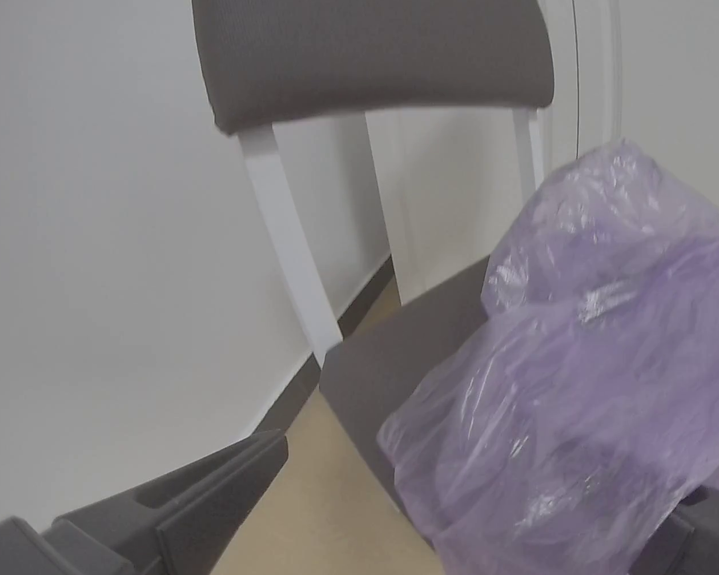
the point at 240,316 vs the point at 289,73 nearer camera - The point at 289,73.
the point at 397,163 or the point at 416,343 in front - The point at 416,343.
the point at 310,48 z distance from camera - 6.2 inches.
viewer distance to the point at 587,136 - 14.6 inches.
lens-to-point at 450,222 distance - 23.0 inches.
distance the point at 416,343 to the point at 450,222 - 16.7 inches.
